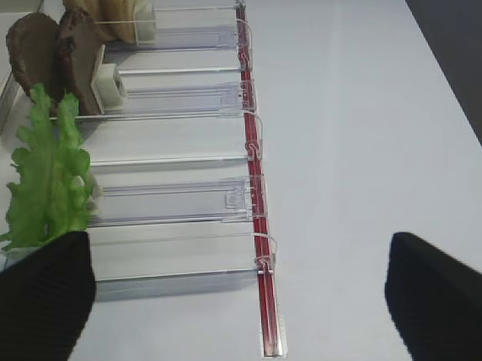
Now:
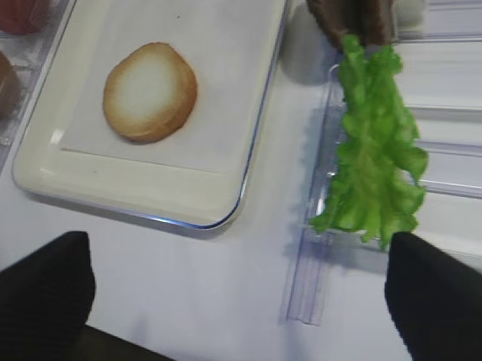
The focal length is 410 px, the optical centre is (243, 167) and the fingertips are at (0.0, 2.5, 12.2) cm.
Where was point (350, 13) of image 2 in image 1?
[55, 87]
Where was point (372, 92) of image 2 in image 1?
[56, 124]
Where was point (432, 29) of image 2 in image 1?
[132, 109]
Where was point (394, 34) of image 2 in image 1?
[100, 111]
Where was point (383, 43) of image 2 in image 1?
[87, 112]
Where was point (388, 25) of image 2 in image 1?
[88, 97]
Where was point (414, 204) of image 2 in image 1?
[84, 199]
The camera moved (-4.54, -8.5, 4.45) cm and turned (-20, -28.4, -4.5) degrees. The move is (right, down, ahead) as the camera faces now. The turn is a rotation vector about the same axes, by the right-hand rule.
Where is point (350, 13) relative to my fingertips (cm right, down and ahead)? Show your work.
In image 1: (55, 87)
Lens distortion: small
Without the rotation = (55, 87) rotated by (20, 28.4, 4.5) degrees = (275, -74)
Parallax in y = -74 - 13 = -87 px
Pixels from centre = -74 - 167 = -241 px
Depth = (focal length * move down - pixels from centre * move ahead) / parallax = (410 * (-8.5) - (-241) * 4.45) / (-87) = (-3485 - (-1072.45)) / (-87) = -2412.55 / (-87) = 27.7 cm
Right of the camera: about 7.1 cm
Down from the camera: about -10.3 cm
Offset = (right, down, depth) - fingertips = (7.1, -10.3, 27.7) - (0.0, 2.5, 12.2) = (7.1, -12.8, 15.5) cm
Between the fingers? no
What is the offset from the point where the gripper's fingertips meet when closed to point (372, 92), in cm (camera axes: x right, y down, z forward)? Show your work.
In image 1: (56, 124)
Lens distortion: small
Without the rotation = (56, 124) rotated by (20, 28.4, 4.5) degrees = (275, -31)
Parallax in y = -31 - 92 = -123 px
Pixels from centre = -31 - 167 = -198 px
Depth = (focal length * move down - pixels from centre * move ahead) / parallax = (410 * (-8.5) - (-198) * 4.45) / (-123) = (-3485 - (-881.1)) / (-123) = -2603.9 / (-123) = 21.2 cm
Right of the camera = (x - centre x) * depth / focal length = (372 - 243) * 21.2 / 410 = 6.7 cm
Down from the camera = (y - centre y) * depth / focal length = (92 - 167) * 21.2 / 410 = -3.9 cm
Offset = (right, down, depth) - fingertips = (6.7, -3.9, 21.2) - (0.0, 2.5, 12.2) = (6.7, -6.4, 9.0) cm
Between the fingers? no
